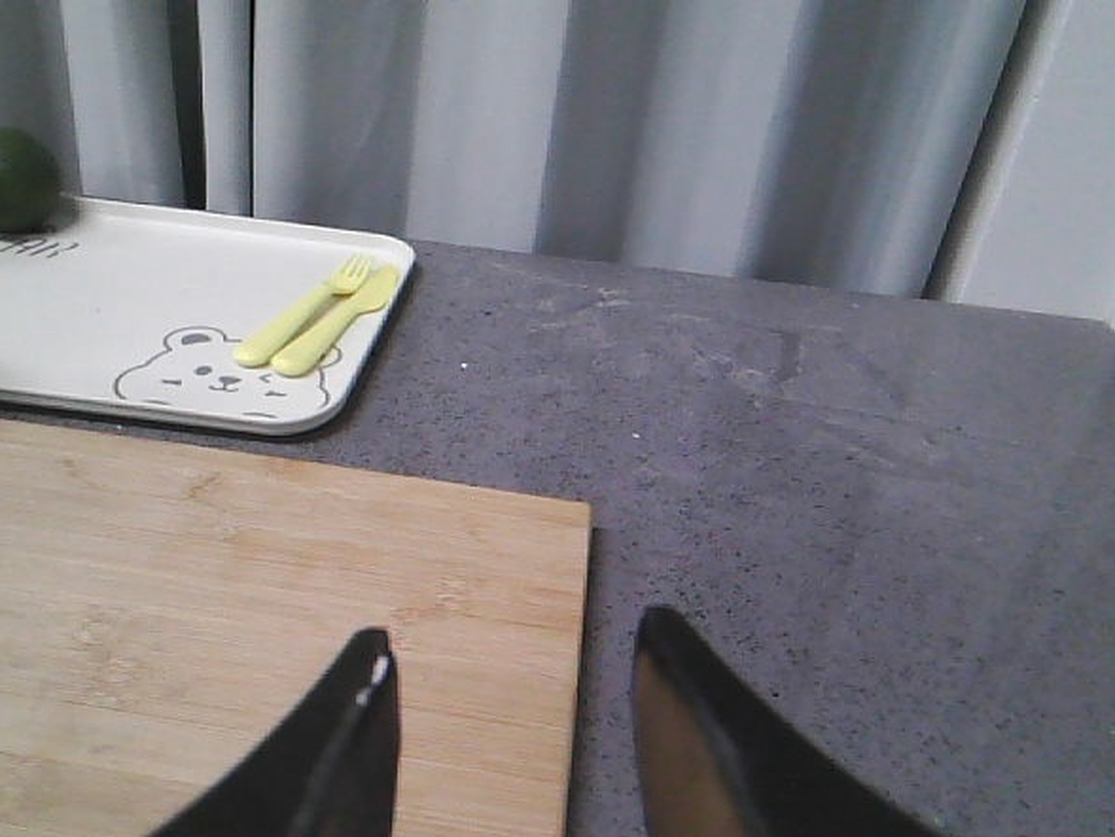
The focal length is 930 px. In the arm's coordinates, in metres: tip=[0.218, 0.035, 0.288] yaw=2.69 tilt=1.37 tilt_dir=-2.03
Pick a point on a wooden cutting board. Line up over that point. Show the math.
Wooden cutting board: pixel (125, 605)
Going straight down, the gripper lands: below the picture
Gap right in the picture: about -0.140 m
Gap up in the picture: about 0.181 m
Picture right, in the arm's axes = (cos(yaw), sin(yaw)) = (cos(2.69), sin(2.69)) = (-0.900, 0.436)
Picture up, in the arm's axes = (-sin(yaw), cos(yaw)) = (-0.436, -0.900)
Move = gap right * picture right + gap up * picture up = -0.140 * (-0.900, 0.436) + 0.181 * (-0.436, -0.900) = (0.047, -0.224) m
Goal = tip + move = (0.218, 0.035) + (0.047, -0.224) = (0.265, -0.189) m
Length of the move = sqrt(0.047^2 + (-0.224)^2) = 0.229 m
Already lined up (within 0.02 m)? 0.229 >= 0.02, so no
